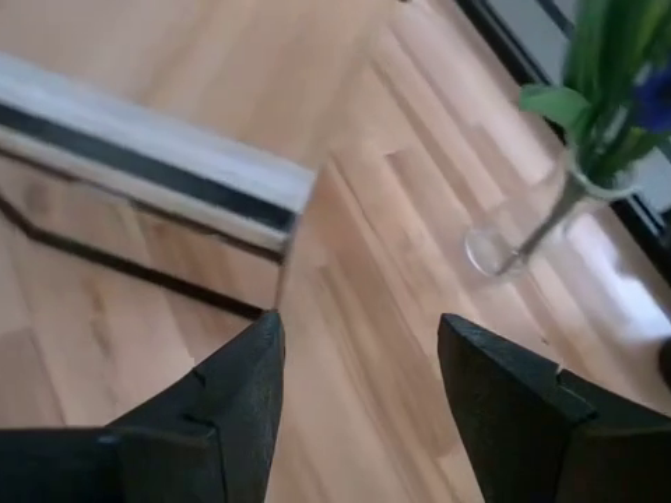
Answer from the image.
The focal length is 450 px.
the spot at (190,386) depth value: 68 millimeters.
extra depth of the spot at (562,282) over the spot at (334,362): 58 millimeters.
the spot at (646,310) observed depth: 405 millimeters.
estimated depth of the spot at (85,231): 351 millimeters.
